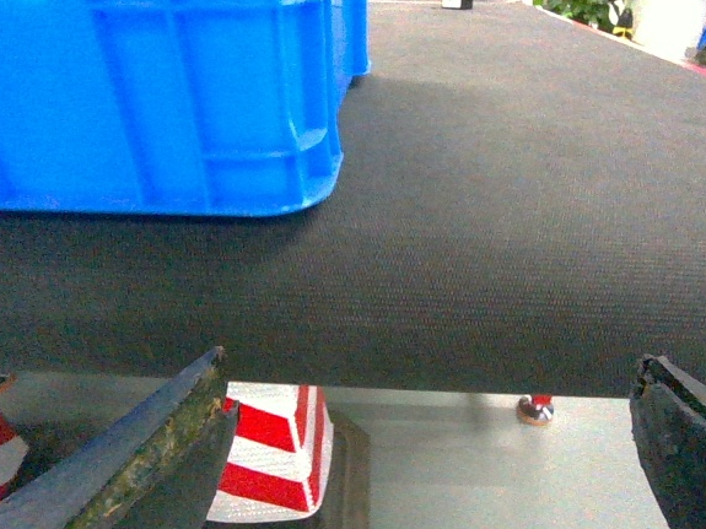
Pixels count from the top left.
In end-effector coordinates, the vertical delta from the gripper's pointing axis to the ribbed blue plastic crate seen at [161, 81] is 3.2 centimetres up.
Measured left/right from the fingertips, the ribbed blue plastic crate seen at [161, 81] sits 9.6 centimetres left.
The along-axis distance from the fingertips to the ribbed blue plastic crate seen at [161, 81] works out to 11.7 centimetres.
